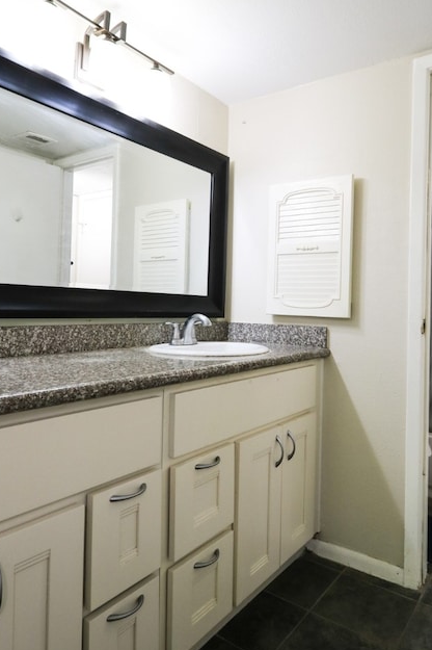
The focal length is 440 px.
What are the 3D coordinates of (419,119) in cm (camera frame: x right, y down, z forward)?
(77, -78, 157)

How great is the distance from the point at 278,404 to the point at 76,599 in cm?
84

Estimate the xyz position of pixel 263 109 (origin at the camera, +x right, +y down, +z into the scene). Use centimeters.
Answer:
(22, -101, 198)

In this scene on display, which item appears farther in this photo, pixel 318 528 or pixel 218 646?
pixel 318 528

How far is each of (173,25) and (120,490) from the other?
4.95ft

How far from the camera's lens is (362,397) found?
1.75 metres

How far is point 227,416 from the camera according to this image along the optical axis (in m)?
1.31

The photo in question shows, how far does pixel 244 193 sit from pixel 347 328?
0.81 metres

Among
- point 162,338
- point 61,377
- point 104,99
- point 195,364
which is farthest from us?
point 162,338

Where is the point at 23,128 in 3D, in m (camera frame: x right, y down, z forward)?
(-0.59, -0.60, 1.33)

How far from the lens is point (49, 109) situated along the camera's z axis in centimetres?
138

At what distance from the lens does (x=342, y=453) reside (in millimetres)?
1816

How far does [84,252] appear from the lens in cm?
152

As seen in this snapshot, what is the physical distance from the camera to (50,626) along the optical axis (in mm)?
882

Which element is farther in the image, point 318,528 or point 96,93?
point 318,528

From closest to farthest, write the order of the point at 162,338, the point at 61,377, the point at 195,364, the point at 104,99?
1. the point at 61,377
2. the point at 195,364
3. the point at 104,99
4. the point at 162,338

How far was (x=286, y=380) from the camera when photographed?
5.15 ft

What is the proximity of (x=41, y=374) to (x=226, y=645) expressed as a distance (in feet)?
3.35

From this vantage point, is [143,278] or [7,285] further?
[143,278]

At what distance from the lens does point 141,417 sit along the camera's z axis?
1045mm

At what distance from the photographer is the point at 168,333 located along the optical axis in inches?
72.3

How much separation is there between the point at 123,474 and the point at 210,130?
5.23ft

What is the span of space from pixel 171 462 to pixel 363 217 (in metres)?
1.21
